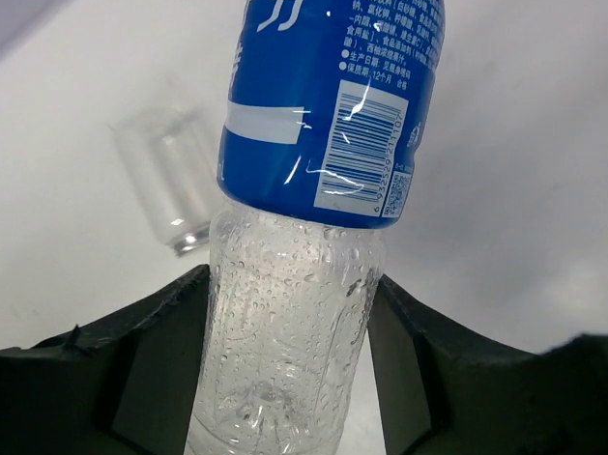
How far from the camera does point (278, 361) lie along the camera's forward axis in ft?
0.447

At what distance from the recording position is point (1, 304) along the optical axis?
0.432m

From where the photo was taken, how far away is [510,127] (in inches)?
13.66

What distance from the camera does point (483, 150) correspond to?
13.81 inches

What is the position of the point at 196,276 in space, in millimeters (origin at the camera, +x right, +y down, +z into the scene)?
(-37, 17, 132)

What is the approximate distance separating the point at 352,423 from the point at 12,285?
1.334ft

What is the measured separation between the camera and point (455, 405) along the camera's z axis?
6.0 cm

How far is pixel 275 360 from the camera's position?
136mm

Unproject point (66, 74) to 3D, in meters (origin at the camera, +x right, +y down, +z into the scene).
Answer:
(-0.263, -0.169, 0.419)

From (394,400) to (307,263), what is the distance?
50 mm

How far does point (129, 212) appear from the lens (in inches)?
16.00

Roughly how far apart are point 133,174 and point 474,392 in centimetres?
41.6

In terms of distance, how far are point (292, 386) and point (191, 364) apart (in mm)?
39

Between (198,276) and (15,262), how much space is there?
1.363ft

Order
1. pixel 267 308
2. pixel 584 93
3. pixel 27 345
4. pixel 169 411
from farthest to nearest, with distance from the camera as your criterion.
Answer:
pixel 27 345 > pixel 584 93 > pixel 267 308 > pixel 169 411

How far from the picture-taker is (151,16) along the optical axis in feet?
1.321

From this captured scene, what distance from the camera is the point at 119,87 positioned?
0.408 metres

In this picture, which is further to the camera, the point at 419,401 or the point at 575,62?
the point at 575,62

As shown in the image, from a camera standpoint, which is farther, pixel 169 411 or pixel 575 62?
pixel 575 62

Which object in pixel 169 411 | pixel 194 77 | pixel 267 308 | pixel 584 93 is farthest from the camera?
pixel 194 77

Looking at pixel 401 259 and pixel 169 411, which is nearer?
pixel 169 411

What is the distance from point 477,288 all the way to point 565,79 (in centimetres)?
20.5

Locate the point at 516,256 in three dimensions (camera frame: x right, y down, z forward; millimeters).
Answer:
(197, 27, 347)
